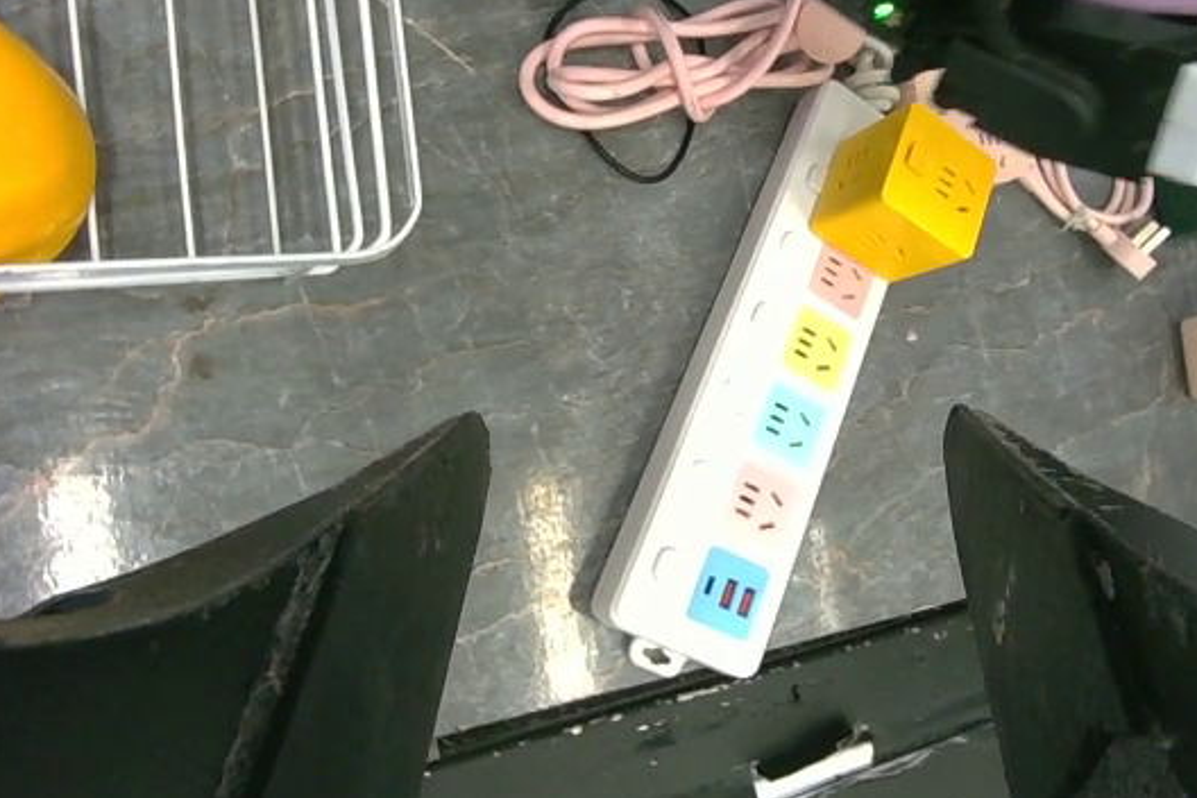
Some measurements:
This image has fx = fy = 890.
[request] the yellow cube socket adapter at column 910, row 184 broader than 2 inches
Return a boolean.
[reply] true
